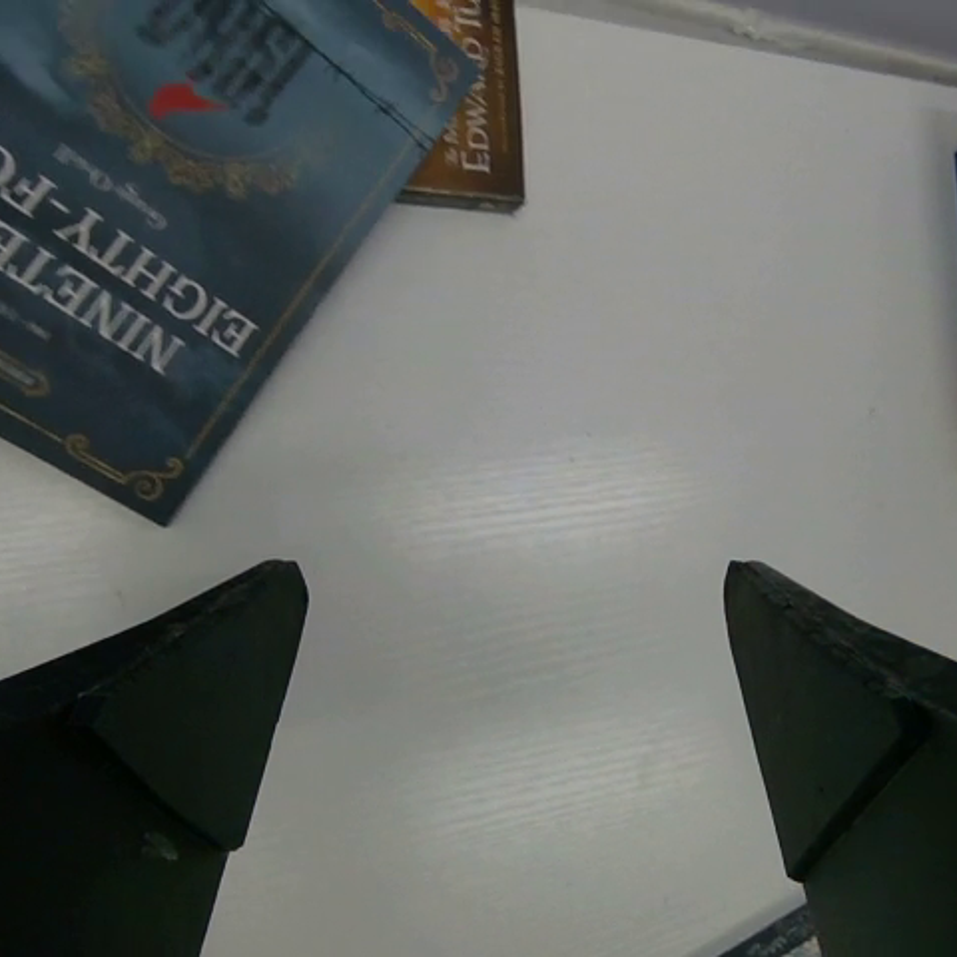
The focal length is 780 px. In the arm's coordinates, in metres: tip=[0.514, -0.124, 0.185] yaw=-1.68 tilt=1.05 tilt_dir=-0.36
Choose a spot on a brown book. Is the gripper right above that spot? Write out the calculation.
Brown book: pixel (471, 170)
Spot straight below the gripper: (351, 575)
Gap right in the picture: about 0.040 m
Gap up in the picture: about 0.162 m
Picture right, in the arm's axes = (cos(yaw), sin(yaw)) = (cos(-1.68), sin(-1.68)) = (-0.109, -0.994)
Picture up, in the arm's axes = (-sin(yaw), cos(yaw)) = (0.994, -0.109)
Move = gap right * picture right + gap up * picture up = 0.040 * (-0.109, -0.994) + 0.162 * (0.994, -0.109) = (0.157, -0.057) m
Target = tip + move = (0.514, -0.124) + (0.157, -0.057) = (0.671, -0.181) m
Length of the move = sqrt(0.157^2 + (-0.057)^2) = 0.167 m
Lined up (within 0.02 m)? 0.167 >= 0.02, so no
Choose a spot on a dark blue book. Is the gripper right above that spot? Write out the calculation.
Dark blue book: pixel (144, 180)
Spot straight below the gripper: (351, 575)
Gap right in the picture: about -0.076 m
Gap up in the picture: about 0.127 m
Picture right, in the arm's axes = (cos(yaw), sin(yaw)) = (cos(-1.68), sin(-1.68)) = (-0.109, -0.994)
Picture up, in the arm's axes = (-sin(yaw), cos(yaw)) = (0.994, -0.109)
Move = gap right * picture right + gap up * picture up = -0.076 * (-0.109, -0.994) + 0.127 * (0.994, -0.109) = (0.135, 0.062) m
Target = tip + move = (0.514, -0.124) + (0.135, 0.062) = (0.649, -0.062) m
Length of the move = sqrt(0.135^2 + 0.062^2) = 0.149 m
Lined up (within 0.02 m)? 0.149 >= 0.02, so no
